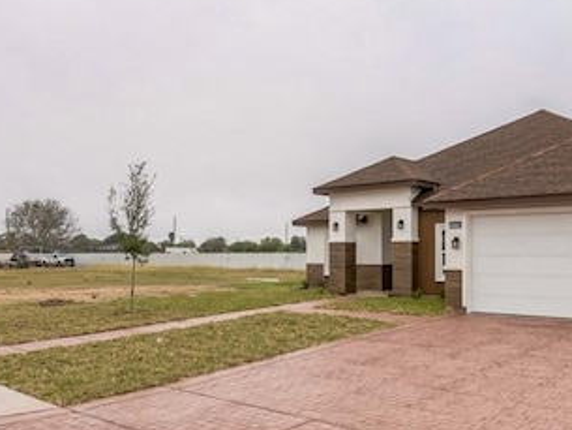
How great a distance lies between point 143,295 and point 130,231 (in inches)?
240

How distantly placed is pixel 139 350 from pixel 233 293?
41.6 feet

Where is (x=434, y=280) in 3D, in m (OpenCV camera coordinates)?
(4.80, 2.19, 18.97)

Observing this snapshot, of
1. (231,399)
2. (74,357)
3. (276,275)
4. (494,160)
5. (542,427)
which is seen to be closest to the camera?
(542,427)

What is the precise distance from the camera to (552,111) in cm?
2283

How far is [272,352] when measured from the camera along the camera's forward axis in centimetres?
1000

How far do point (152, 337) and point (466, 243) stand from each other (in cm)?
812

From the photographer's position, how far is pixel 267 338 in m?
11.4

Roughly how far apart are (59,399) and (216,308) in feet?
32.8

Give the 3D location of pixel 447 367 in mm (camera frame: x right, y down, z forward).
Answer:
(2413, 2299, 8637)

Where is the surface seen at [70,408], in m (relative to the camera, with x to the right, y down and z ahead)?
(-2.52, 2.27, 6.60)

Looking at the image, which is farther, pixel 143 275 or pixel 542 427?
pixel 143 275

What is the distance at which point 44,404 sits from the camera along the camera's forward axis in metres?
6.77

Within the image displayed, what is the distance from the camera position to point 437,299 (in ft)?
59.4

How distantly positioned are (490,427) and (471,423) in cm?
19

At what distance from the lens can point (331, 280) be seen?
21536 millimetres

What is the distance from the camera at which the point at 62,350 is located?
10.3 metres

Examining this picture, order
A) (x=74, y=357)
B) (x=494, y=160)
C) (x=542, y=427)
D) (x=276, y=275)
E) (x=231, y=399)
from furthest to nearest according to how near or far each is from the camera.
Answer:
(x=276, y=275) > (x=494, y=160) > (x=74, y=357) > (x=231, y=399) > (x=542, y=427)

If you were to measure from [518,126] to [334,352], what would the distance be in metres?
15.5

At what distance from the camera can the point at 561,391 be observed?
7.13m

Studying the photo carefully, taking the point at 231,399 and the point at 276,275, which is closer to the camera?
the point at 231,399

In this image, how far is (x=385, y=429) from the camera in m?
5.70

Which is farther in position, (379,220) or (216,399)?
(379,220)
